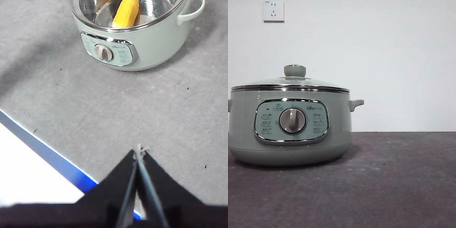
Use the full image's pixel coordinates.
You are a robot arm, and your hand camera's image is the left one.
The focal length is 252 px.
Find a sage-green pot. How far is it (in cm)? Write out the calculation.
Position in the image: (147, 42)
Edge pixels: (75, 22), (189, 22)
Apparent size = 189 - 75 = 114 px
Actual size ≈ 22.1 cm
Distance = focal length · actual size / apparent size = 252 · 22.1 / 114 = 48.9 cm
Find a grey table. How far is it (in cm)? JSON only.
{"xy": [226, 113], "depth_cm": 48.6}
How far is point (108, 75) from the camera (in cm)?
56.7
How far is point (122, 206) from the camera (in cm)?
8.2
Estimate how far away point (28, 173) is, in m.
0.484
